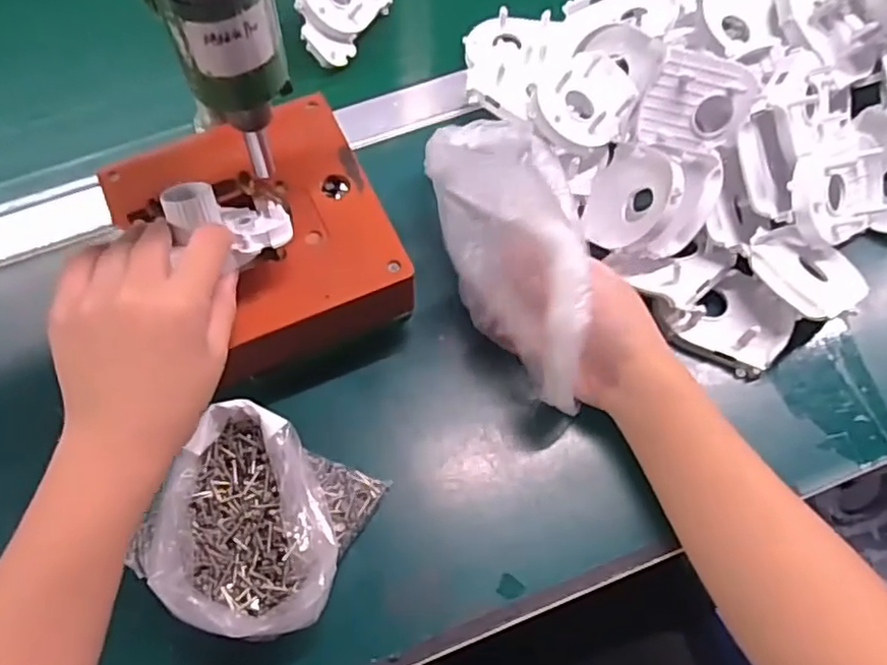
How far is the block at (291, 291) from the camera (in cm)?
41.7
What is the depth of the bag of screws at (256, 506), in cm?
36.3
